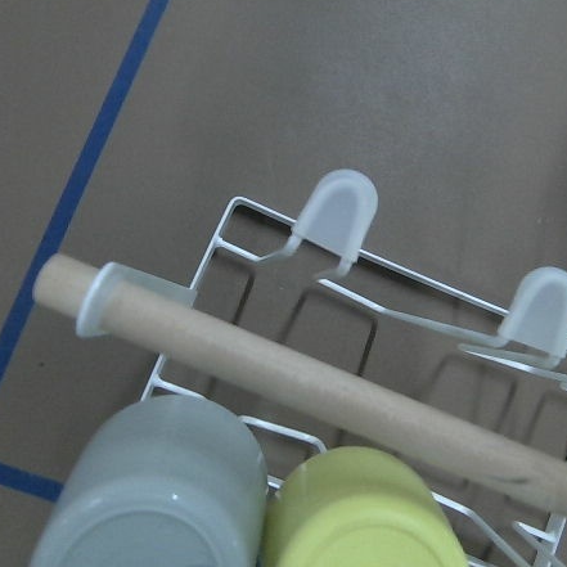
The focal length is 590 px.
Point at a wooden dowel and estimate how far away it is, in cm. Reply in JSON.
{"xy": [140, 316], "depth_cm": 14.9}
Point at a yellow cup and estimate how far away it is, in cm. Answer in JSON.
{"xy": [352, 508], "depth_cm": 16.6}
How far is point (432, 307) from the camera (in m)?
0.33
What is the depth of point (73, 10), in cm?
33.0
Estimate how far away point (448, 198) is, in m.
0.34
